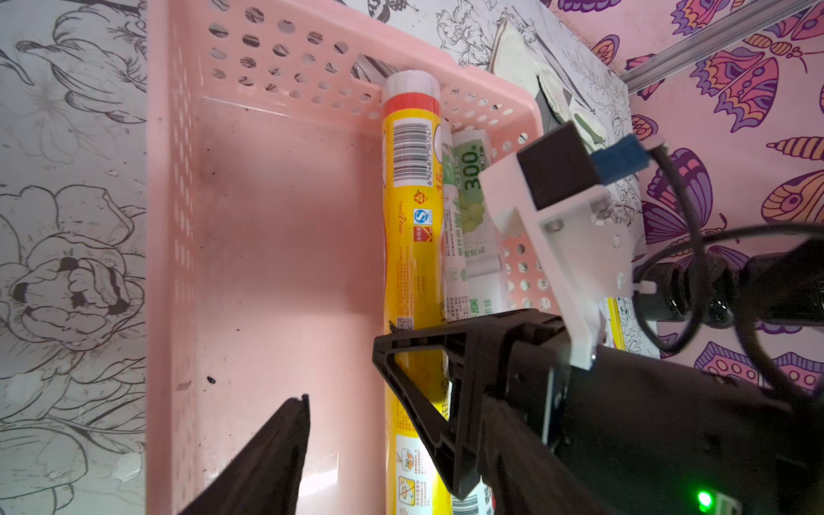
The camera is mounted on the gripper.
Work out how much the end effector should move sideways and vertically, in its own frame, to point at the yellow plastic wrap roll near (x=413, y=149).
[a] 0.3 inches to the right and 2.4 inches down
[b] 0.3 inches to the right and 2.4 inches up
b

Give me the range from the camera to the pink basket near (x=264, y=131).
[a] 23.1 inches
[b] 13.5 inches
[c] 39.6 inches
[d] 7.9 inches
d

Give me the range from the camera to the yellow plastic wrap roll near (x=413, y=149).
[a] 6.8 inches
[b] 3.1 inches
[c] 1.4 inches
a

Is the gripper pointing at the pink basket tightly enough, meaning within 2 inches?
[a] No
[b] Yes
a

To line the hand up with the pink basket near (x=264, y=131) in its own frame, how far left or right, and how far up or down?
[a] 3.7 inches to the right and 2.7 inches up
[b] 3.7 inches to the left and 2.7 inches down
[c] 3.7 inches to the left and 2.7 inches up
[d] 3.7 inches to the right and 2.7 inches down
c

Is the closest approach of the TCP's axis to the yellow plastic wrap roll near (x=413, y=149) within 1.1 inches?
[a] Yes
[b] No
b

